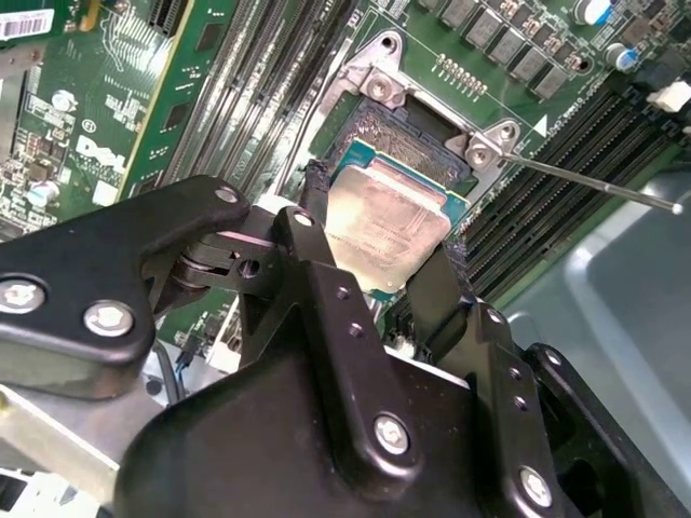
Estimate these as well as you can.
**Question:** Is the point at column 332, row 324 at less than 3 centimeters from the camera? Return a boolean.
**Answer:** False

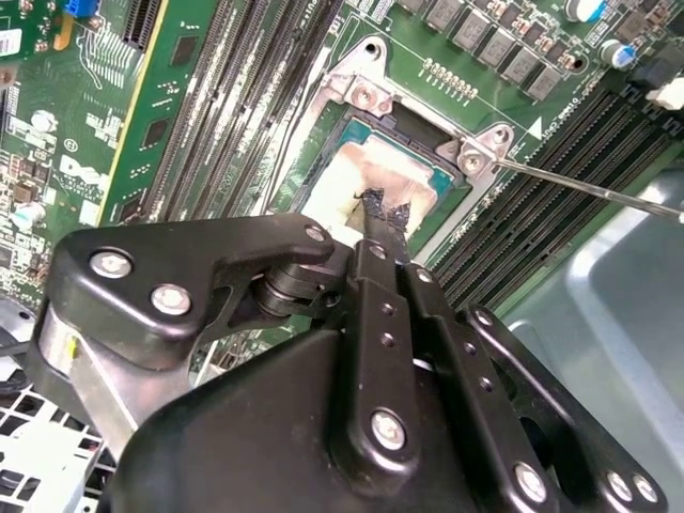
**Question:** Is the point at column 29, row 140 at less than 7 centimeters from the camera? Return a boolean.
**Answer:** False

